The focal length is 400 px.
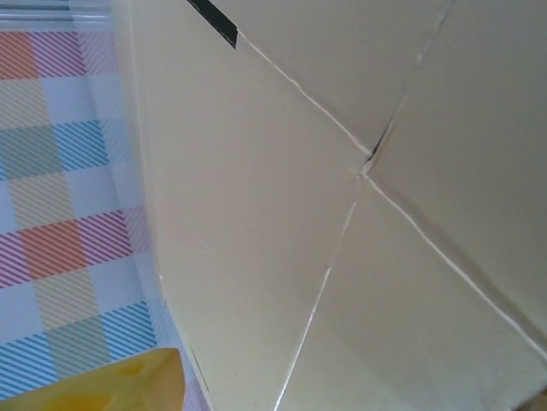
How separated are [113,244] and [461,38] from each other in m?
0.736

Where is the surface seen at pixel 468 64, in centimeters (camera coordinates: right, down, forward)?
(4.1, -3.0, 8.4)

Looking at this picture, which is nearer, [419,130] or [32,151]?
[419,130]

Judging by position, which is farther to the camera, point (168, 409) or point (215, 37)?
point (215, 37)

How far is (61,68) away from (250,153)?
716 mm

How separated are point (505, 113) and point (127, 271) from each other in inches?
29.12

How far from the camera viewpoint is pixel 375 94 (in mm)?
109

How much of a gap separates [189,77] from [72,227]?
1.874 feet

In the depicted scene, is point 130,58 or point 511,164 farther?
point 130,58

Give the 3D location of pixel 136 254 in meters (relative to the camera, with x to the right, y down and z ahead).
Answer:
(-0.223, 0.079, 0.652)

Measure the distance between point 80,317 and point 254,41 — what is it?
2.206 ft

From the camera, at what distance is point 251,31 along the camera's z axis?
0.162 metres

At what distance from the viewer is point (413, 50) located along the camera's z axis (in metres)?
0.095

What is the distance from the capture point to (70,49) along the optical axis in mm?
762

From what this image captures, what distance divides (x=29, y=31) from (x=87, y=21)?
0.263 m

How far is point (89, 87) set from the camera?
0.763m

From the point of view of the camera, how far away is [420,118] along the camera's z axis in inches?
3.80

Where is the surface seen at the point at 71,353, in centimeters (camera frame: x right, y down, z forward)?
(-34.3, 25.1, 67.5)

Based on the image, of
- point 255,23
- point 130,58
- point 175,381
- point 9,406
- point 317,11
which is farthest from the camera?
point 130,58

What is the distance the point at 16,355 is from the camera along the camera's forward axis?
64.2 centimetres

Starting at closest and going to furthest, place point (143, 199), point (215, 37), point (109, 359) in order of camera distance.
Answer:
point (215, 37) < point (143, 199) < point (109, 359)

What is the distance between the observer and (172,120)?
0.291 meters

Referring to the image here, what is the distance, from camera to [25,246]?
0.675m
